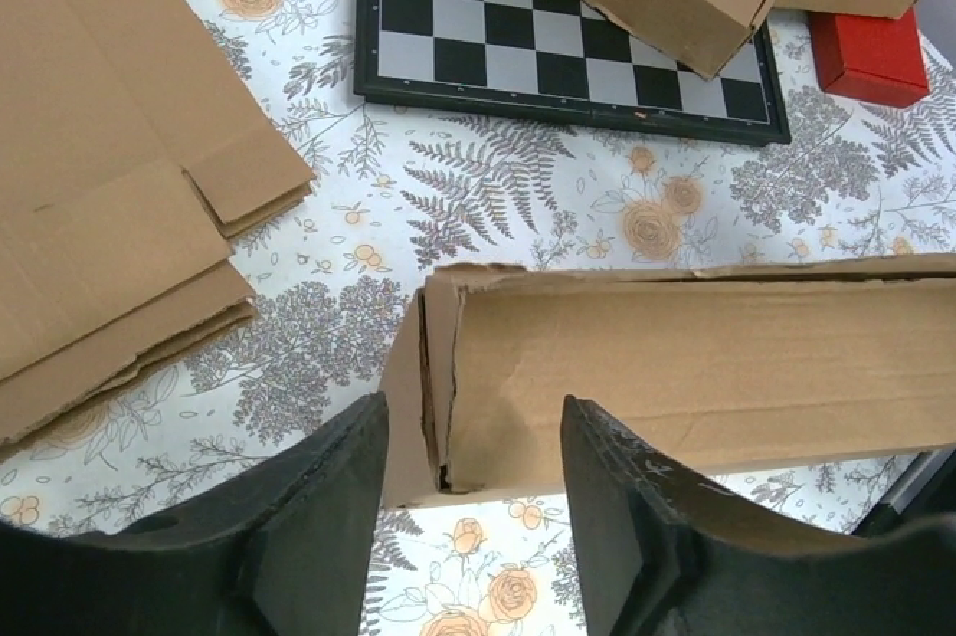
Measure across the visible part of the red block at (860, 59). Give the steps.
Real span ≈ 8.9 cm
Endpoints: (815, 62), (922, 57)
Apparent span = √((922 - 815)² + (62 - 57)²) = 107 px
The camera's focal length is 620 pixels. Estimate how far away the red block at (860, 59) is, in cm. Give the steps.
Distance = focal length × real span / apparent span = 620 × 8.9 / 107 = 51.6 cm
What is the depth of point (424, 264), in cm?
38.2
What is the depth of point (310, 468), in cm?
9.5
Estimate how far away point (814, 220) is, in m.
0.462
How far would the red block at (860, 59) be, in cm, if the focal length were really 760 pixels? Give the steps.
Distance = focal length × real span / apparent span = 760 × 8.9 / 107 = 63.2 cm
